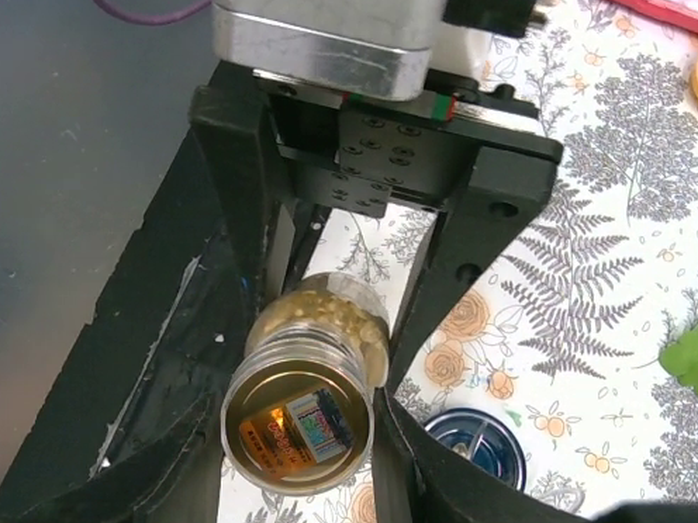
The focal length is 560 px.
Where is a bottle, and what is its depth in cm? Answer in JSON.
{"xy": [297, 415], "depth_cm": 13.8}
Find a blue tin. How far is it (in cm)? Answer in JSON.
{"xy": [466, 429], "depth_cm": 35.2}
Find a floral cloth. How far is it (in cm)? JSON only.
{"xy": [638, 252], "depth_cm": 39.8}
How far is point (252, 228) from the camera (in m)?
0.189
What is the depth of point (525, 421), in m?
0.365
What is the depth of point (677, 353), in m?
0.370
